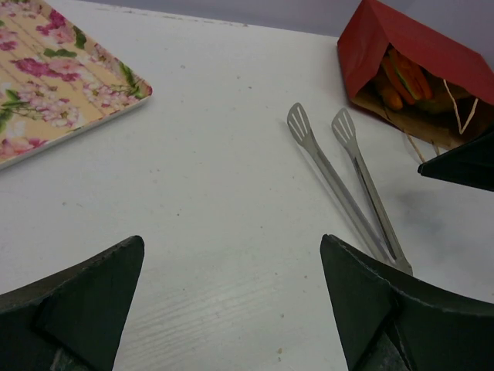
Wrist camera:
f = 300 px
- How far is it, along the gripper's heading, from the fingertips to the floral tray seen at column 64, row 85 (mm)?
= 239
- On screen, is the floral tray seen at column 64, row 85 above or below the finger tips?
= above
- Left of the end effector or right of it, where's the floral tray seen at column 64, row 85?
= left
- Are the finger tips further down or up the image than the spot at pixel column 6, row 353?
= up
